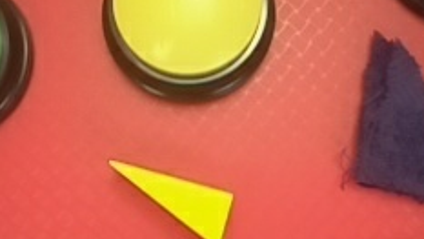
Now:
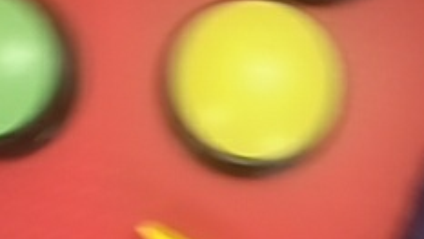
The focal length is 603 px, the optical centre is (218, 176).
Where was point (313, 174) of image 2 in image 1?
[267, 85]
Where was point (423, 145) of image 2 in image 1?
[362, 34]
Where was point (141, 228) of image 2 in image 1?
[114, 170]
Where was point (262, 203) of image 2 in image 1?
[225, 123]
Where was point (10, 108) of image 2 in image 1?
out of view
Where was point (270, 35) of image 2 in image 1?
out of view
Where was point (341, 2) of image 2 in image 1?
out of view
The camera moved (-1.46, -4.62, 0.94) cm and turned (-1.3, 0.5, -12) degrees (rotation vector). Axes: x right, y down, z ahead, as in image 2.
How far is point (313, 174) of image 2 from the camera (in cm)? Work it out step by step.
Match in image 1: (267, 85)
Lens distortion: small
Corrected for the turn = (267, 85) rotated by (1.3, -0.5, 12) degrees = (281, 83)
Disparity in y = 83 - 174 = -91 px
Pixels from centre = 83 - 176 = -93 px
Depth = (focal length · move down - pixels from centre · move ahead) / disparity = (603 · (-4.62) - (-93) · 0.94) / (-91) = (-2785.86 - (-87.42)) / (-91) = -2698.44 / (-91) = 29.7 cm
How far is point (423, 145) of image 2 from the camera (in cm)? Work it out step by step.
Match in image 1: (362, 34)
Lens distortion: small
Corrected for the turn = (362, 34) rotated by (1.3, -0.5, 12) degrees = (385, 53)
Disparity in y = 53 - 145 = -92 px
Pixels from centre = 53 - 176 = -123 px
Depth = (focal length · move down - pixels from centre · move ahead) / disparity = (603 · (-4.62) - (-123) · 0.94) / (-92) = (-2785.86 - (-115.62)) / (-92) = -2670.24 / (-92) = 29.0 cm
